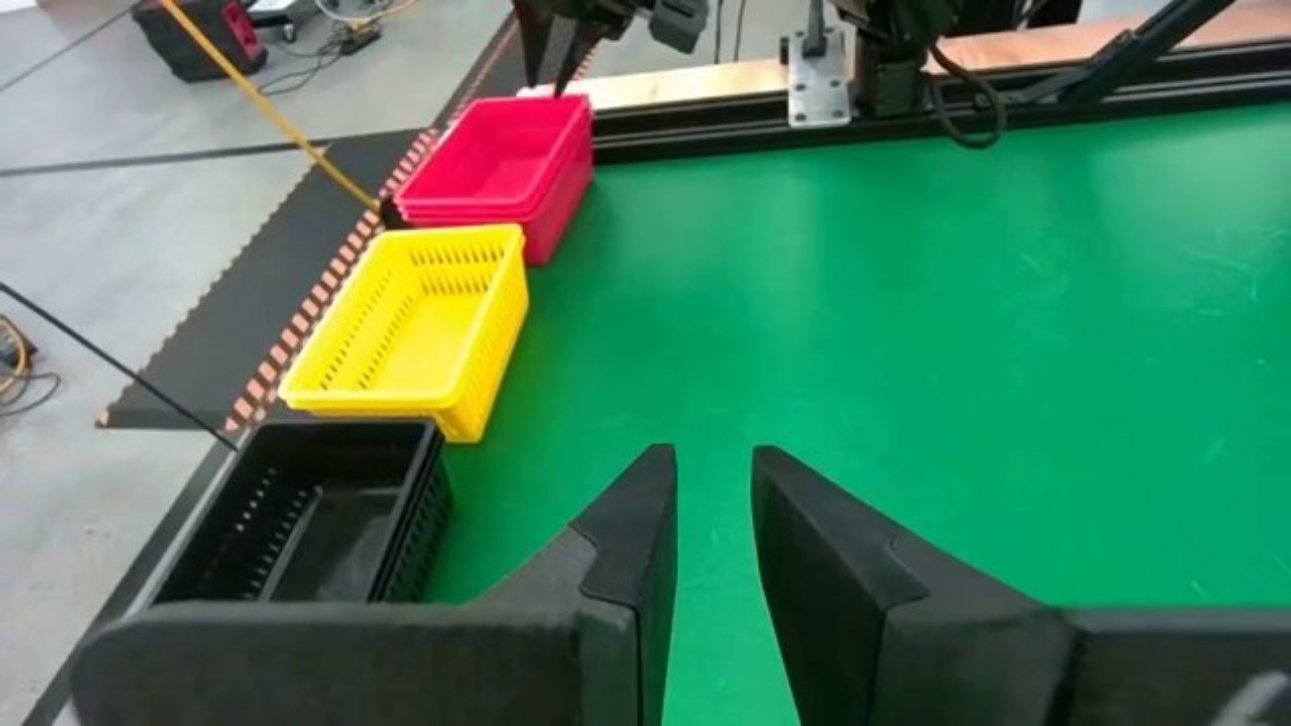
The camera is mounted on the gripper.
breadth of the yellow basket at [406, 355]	4.7 inches
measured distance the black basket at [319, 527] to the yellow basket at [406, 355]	5.1 inches
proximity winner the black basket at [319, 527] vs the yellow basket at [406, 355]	the black basket
